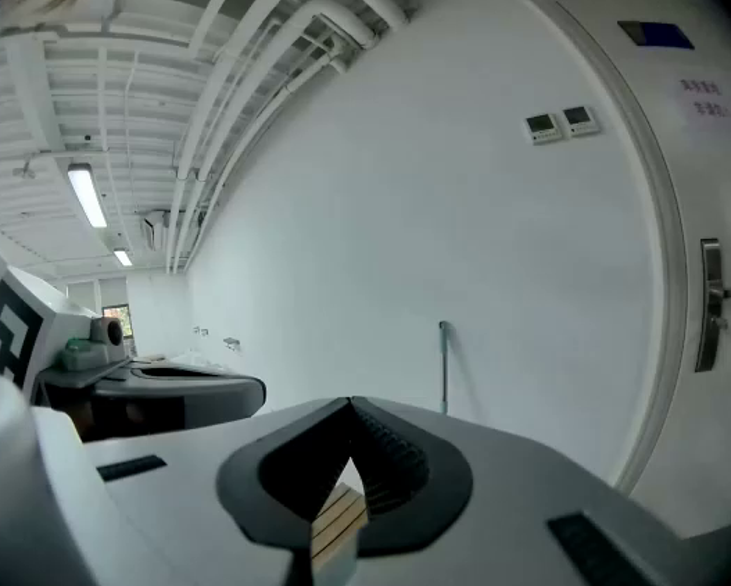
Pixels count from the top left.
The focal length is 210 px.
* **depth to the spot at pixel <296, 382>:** 1254 millimetres.
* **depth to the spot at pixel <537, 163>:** 426 millimetres.
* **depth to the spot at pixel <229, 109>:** 843 millimetres.
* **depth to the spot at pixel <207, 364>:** 2941 millimetres.
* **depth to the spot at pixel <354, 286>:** 869 millimetres.
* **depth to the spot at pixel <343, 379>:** 975 millimetres.
